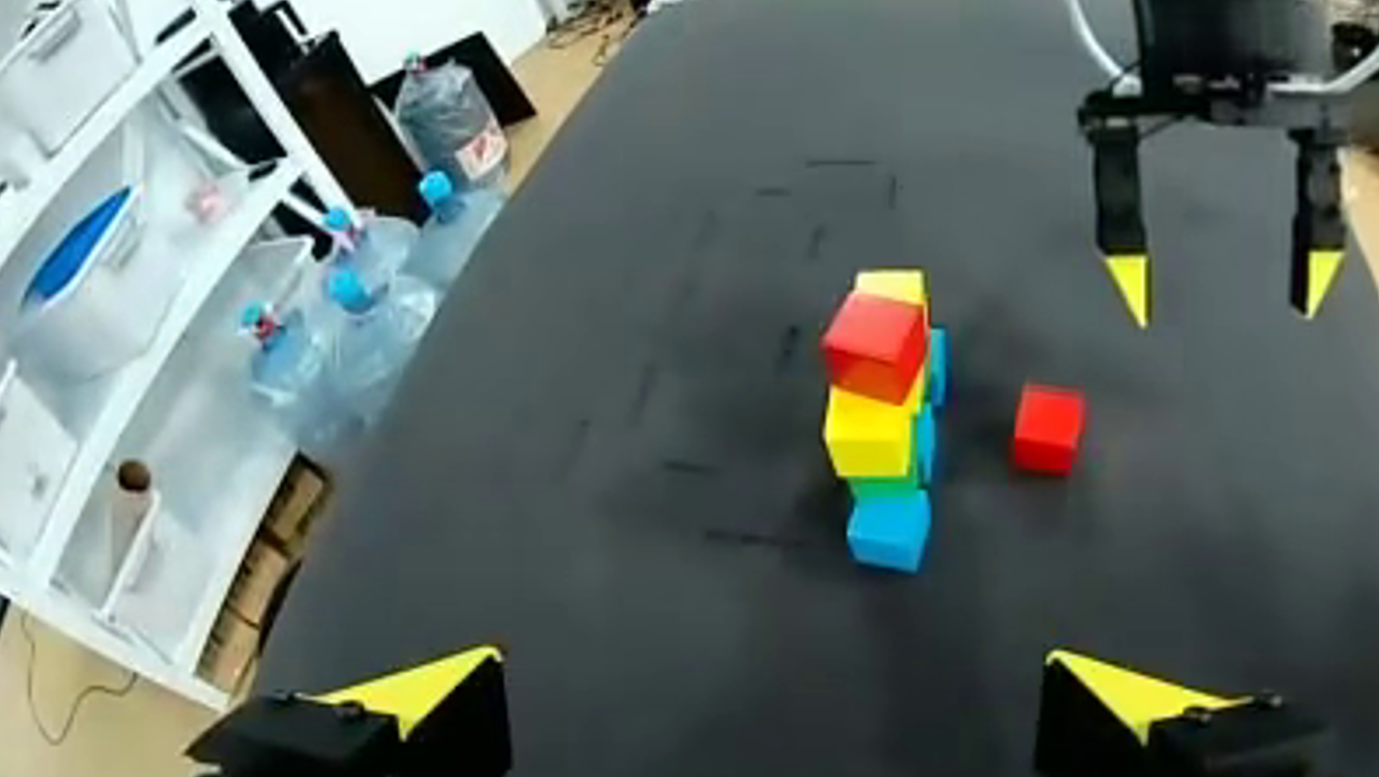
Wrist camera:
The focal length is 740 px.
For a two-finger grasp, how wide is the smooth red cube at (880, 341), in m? 0.041 metres.
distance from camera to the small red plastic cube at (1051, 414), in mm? 336 millimetres.
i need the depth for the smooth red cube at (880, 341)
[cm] 27.2 centimetres.
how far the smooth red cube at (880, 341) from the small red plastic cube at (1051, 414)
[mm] 117 millimetres.
